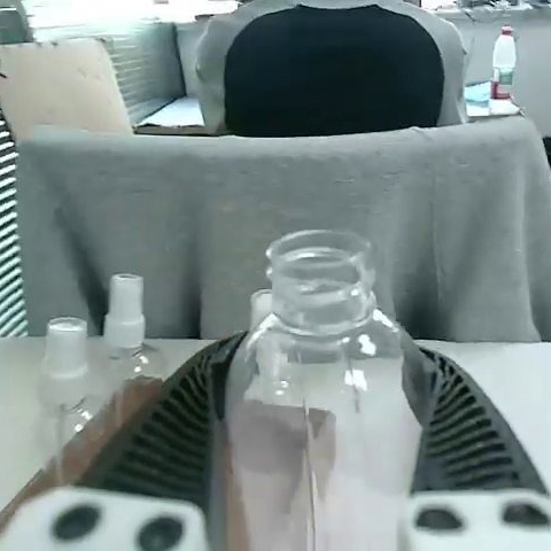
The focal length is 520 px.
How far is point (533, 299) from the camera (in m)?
0.559
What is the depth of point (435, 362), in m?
0.120
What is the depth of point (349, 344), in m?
0.113
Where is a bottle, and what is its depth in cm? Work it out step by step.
Position in the image: (318, 408)
Edges: (226, 390), (403, 390)
Apparent span = 403 - 226 = 177 px
Real span: about 3.9 cm
Depth = focal length * real span / apparent span = 520 * 3.9 / 177 = 11.5 cm
